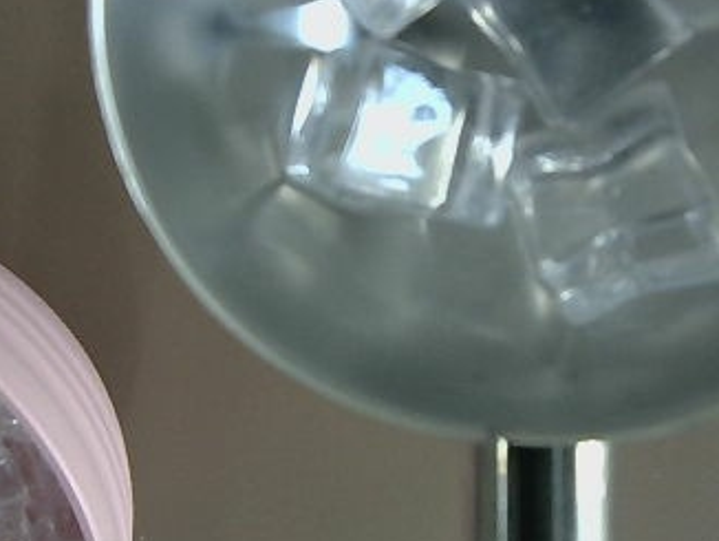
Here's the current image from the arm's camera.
Depth of pixel column 12, row 62 from the viewer?
Answer: 0.32 m
I'd like the distance from the camera to pixel column 3, row 182.
Answer: 0.33 m
Estimate how far from the lens pixel column 221, row 484 is.
Answer: 0.37 m
I'd like the distance from the camera to pixel column 100, row 188.
Answer: 0.33 m
How much distance separates the camera from pixel column 345, row 504?
Answer: 0.36 m
How far is pixel column 62, row 197 from where the picture was taken?
Answer: 0.33 m
